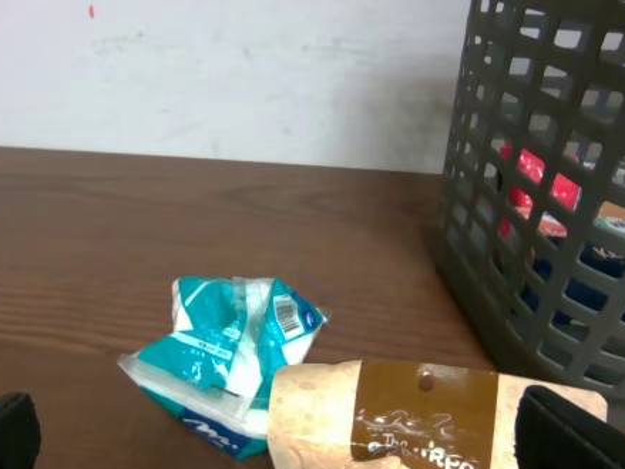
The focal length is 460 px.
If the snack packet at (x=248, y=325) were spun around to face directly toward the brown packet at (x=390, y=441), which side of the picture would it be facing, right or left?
right
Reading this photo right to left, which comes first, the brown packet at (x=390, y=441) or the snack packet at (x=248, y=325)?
the brown packet
